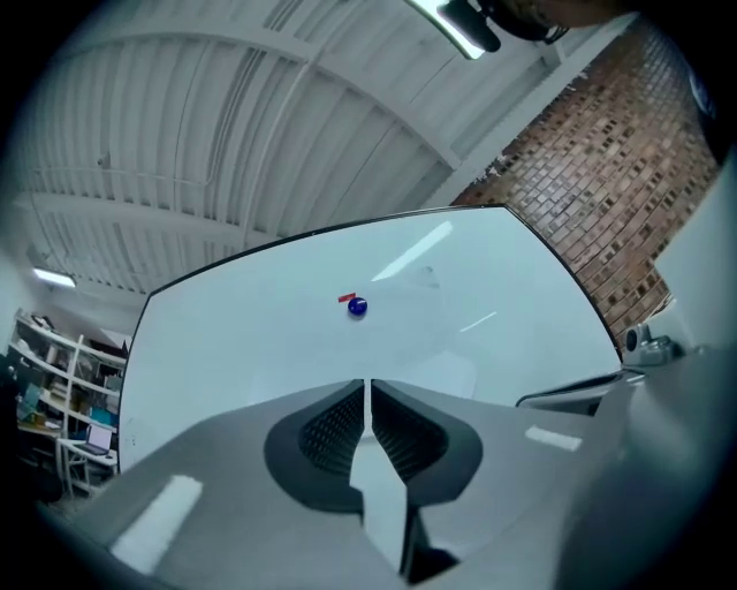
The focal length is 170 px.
d(pixel (341, 212), the blue magnet at (356, 307)): 151.2 cm
point-to-point distance pixel (464, 285)–pixel (503, 258): 12.6 cm
camera range to the blue magnet at (356, 307): 25.2 cm
depth reading for pixel (475, 274): 27.2 cm
deeper object, pixel (341, 212) vs pixel (375, 335): pixel (341, 212)
